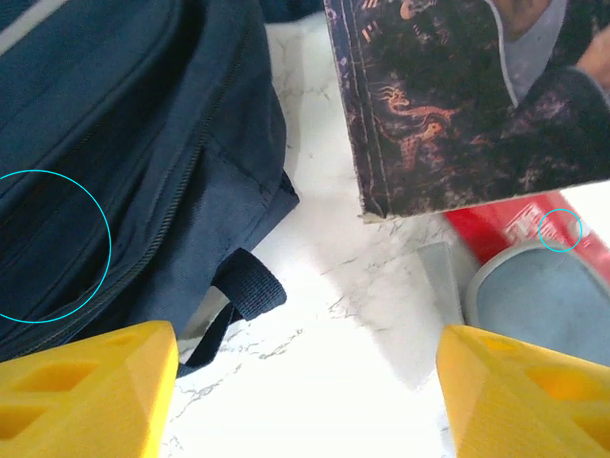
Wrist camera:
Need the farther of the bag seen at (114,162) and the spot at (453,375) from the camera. the bag seen at (114,162)
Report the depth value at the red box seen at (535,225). approximately 9.7 inches
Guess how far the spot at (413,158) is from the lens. approximately 4.2 inches
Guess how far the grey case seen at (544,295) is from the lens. approximately 8.1 inches
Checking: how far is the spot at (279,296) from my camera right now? approximately 7.5 inches
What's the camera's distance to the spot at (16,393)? approximately 2.4 inches
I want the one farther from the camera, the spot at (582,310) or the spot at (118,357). the spot at (582,310)
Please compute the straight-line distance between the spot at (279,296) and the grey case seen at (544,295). approximately 5.8 inches
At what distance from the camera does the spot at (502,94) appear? approximately 3.9 inches
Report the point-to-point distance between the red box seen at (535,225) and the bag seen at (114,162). approximately 9.9 inches
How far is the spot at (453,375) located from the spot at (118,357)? approximately 2.9 inches
